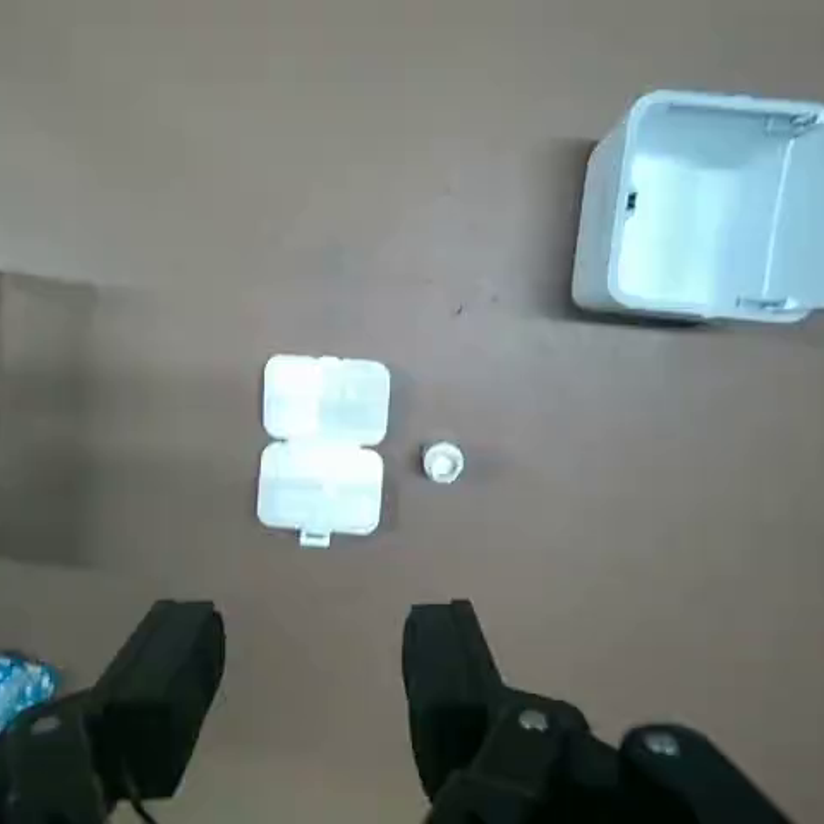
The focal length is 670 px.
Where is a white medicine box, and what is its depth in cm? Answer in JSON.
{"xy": [737, 206], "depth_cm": 55.5}
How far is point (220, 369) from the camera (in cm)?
60.7
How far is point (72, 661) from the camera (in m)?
0.648
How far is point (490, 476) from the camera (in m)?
0.608
